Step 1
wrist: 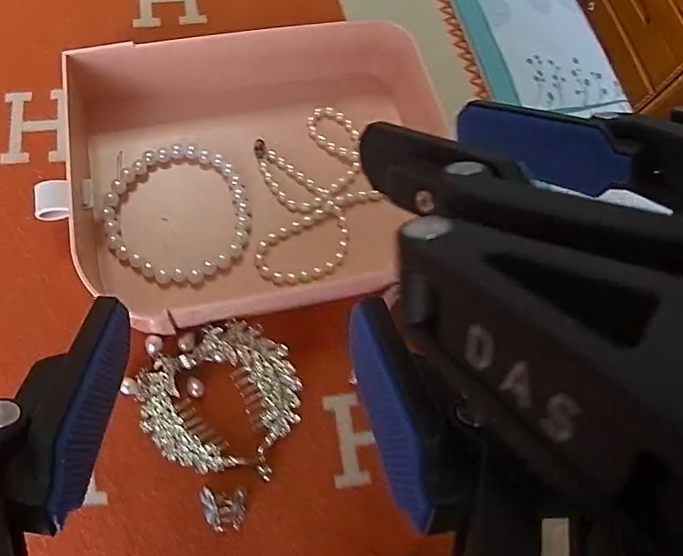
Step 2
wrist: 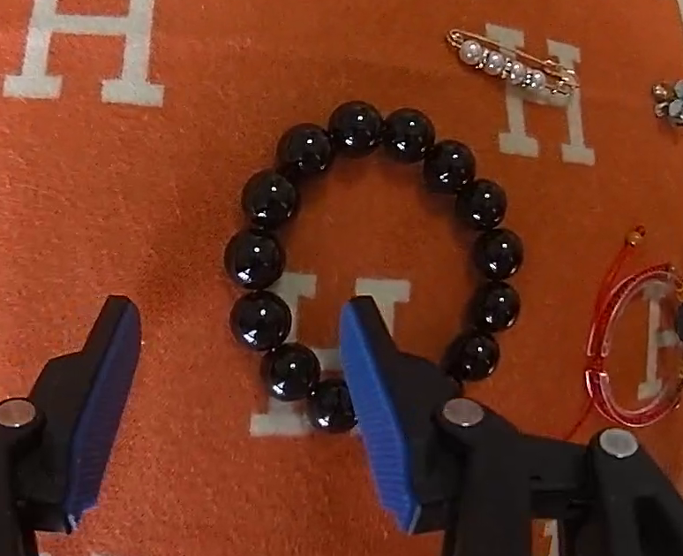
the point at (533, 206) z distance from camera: 17.4cm.
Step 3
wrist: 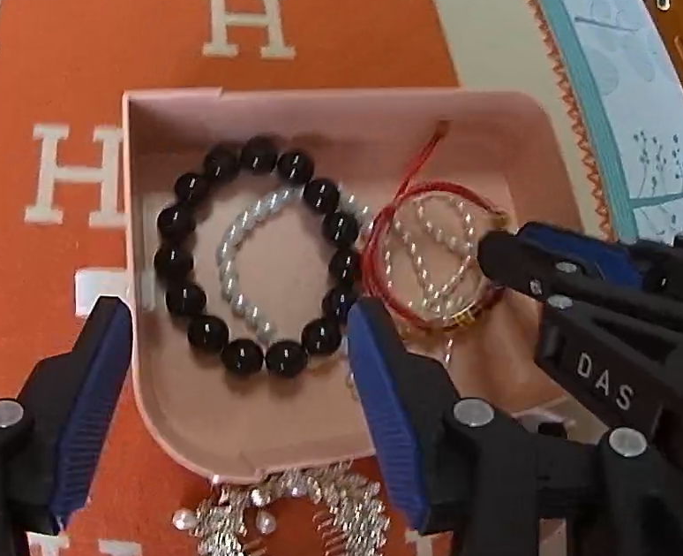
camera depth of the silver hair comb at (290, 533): 20.1cm.
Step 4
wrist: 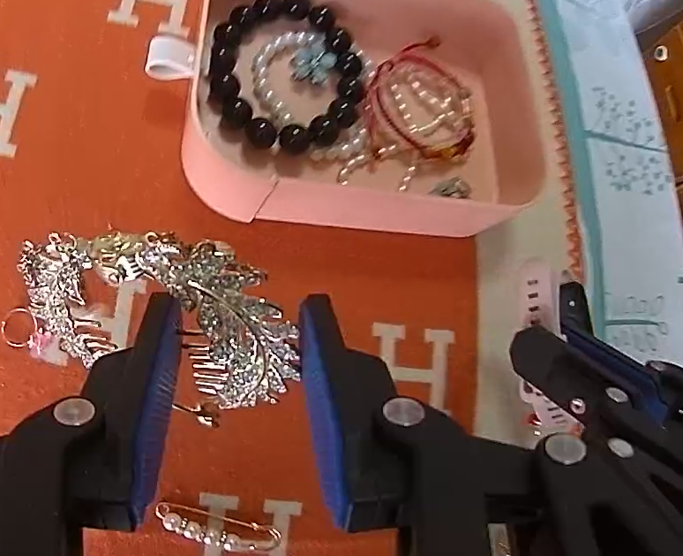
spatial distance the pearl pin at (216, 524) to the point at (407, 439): 16.7cm.
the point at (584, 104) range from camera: 35.1cm.
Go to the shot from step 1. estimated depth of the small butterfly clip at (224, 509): 22.9cm.
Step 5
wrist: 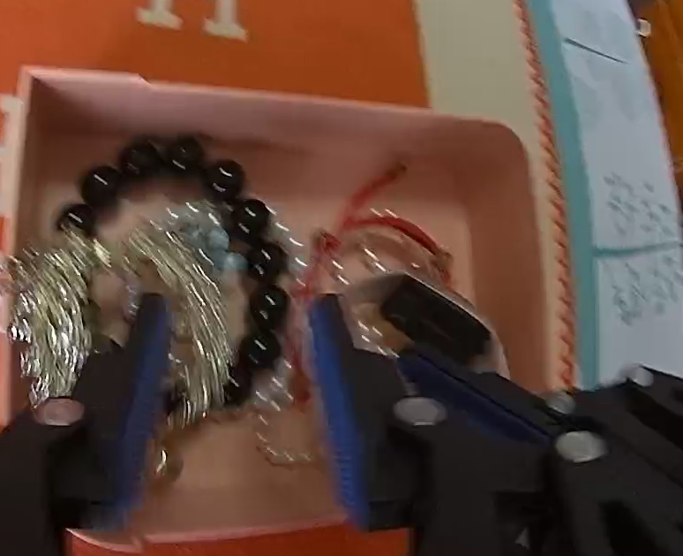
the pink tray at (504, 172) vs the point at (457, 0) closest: The pink tray at (504, 172).
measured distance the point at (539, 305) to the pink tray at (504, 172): 5.4cm.
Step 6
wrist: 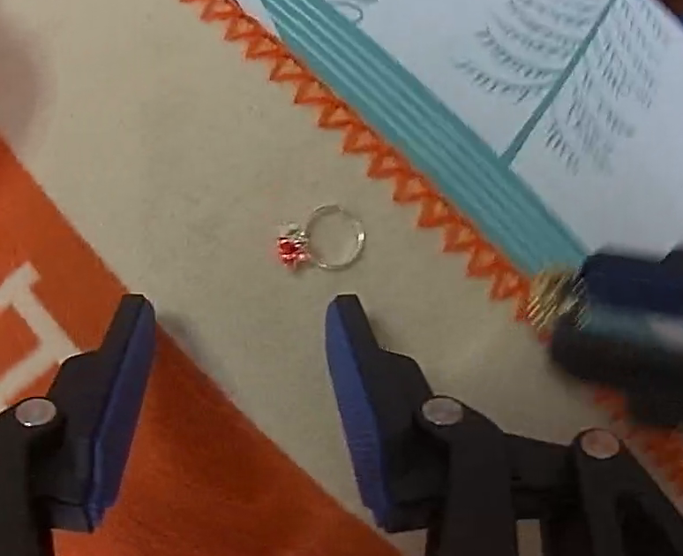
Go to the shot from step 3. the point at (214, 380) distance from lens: 20.5cm.
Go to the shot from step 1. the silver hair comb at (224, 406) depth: 24.4cm.
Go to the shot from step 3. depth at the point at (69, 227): 20.3cm.
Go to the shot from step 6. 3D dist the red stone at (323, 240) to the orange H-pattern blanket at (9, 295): 8.6cm.
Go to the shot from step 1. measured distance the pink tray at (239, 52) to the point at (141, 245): 10.9cm.
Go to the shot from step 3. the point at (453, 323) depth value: 22.9cm.
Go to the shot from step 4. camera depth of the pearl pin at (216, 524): 21.5cm.
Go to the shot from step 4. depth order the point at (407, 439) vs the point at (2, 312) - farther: The point at (2, 312).
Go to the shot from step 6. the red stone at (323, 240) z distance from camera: 14.2cm.
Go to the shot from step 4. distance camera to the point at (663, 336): 33.4cm.
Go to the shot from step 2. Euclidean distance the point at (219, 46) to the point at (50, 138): 5.4cm.
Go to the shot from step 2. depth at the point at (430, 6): 16.2cm.
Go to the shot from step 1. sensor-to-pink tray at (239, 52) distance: 25.1cm.
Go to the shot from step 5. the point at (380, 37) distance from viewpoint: 23.3cm.
